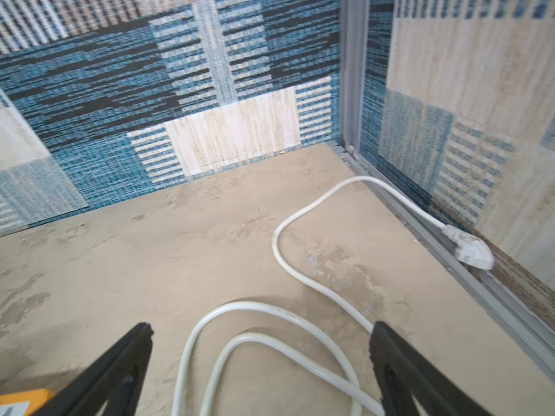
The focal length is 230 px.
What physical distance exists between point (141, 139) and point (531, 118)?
52.4 centimetres

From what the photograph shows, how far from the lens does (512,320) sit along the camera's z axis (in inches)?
9.17

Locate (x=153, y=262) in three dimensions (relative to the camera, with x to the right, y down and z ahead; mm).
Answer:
(-175, 72, 317)

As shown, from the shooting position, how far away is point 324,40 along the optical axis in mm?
419

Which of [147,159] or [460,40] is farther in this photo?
[147,159]

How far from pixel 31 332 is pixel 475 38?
1.856ft

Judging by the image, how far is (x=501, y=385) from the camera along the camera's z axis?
18.7 cm

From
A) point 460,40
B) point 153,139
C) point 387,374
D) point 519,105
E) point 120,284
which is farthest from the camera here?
point 153,139

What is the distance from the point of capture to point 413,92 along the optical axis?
12.79 inches

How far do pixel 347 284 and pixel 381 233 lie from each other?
8.2 centimetres

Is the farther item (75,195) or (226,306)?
(75,195)

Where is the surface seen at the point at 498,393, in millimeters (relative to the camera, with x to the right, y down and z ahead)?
(159, 126, 183)

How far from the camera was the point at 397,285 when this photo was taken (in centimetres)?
25.1

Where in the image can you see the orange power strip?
[11,403]

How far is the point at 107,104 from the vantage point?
38.7cm

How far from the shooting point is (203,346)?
8.95 inches

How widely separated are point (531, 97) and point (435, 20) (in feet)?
0.42

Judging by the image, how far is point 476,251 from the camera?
278mm
